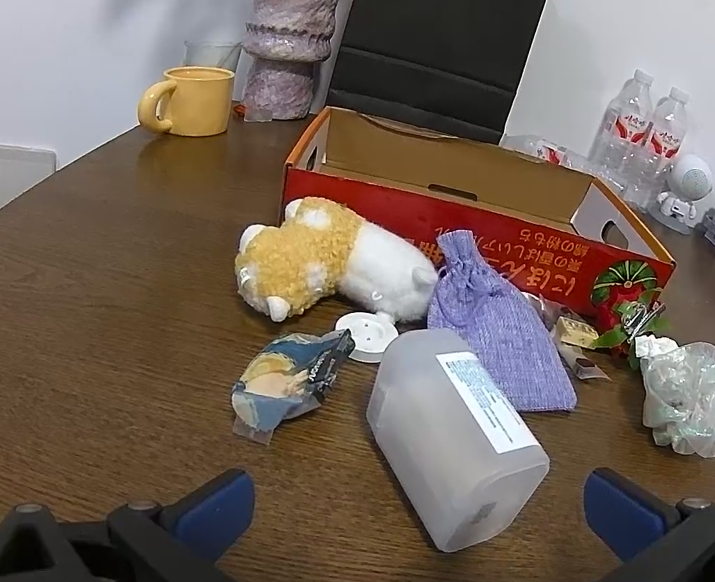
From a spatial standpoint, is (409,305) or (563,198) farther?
(563,198)

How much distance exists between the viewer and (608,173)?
707mm

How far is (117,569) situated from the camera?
81 millimetres

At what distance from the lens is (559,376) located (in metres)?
0.311

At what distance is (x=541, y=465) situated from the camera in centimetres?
18.3

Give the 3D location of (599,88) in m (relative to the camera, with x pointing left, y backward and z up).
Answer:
(-0.384, -0.742, 0.344)

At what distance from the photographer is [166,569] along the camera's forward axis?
69 millimetres

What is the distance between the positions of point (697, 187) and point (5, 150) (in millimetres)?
1372

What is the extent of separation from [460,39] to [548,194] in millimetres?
256

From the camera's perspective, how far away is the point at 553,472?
259 mm

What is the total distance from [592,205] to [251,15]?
1.764 ft

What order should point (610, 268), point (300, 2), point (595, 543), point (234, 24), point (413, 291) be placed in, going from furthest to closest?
point (234, 24) > point (300, 2) > point (610, 268) > point (413, 291) > point (595, 543)

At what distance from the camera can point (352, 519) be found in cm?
21.6

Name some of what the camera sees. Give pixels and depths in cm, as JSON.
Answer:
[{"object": "purple cloth pouch", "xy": [498, 325], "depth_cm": 31.5}, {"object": "black paper bag", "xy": [438, 28], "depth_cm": 64.7}, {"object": "translucent plastic bottle", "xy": [456, 436], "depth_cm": 19.2}, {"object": "crumpled green bag", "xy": [686, 398], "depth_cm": 27.2}, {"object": "plush toy", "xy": [327, 265], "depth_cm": 32.8}, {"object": "flower vase", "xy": [290, 49], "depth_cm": 67.9}]

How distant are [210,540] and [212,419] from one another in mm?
151

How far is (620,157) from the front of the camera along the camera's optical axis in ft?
2.476

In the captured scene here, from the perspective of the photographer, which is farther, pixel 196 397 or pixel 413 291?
pixel 413 291

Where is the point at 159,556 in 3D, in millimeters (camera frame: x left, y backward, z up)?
(34, -73, -42)
